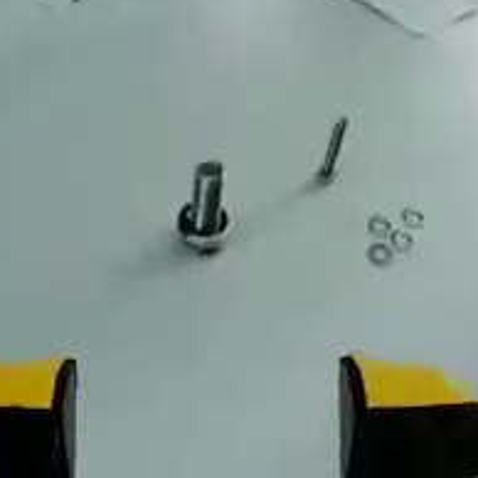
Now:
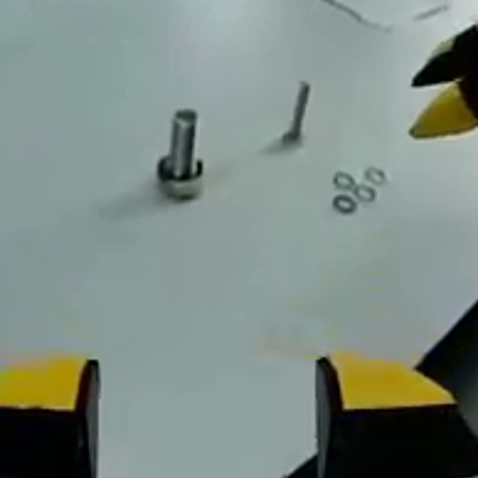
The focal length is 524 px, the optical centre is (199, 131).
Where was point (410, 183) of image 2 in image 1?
[448, 224]
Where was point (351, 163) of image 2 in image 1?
[387, 204]
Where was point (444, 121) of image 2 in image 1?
moved
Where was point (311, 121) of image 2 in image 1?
[344, 156]
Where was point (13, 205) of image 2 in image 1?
[21, 260]
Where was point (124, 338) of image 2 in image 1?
[143, 417]
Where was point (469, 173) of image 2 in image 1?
out of view
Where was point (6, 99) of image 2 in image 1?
[12, 128]
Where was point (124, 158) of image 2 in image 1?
[141, 202]
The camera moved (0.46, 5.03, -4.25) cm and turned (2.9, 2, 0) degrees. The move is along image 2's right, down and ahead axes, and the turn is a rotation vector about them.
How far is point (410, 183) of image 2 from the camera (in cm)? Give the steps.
In image 1: (448, 224)
Lens distortion: too large to triangulate
Depth by eye: about 43.3 cm
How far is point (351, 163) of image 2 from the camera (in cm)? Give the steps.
In image 1: (387, 204)
Lens distortion: too large to triangulate
Depth by eye: about 44.7 cm
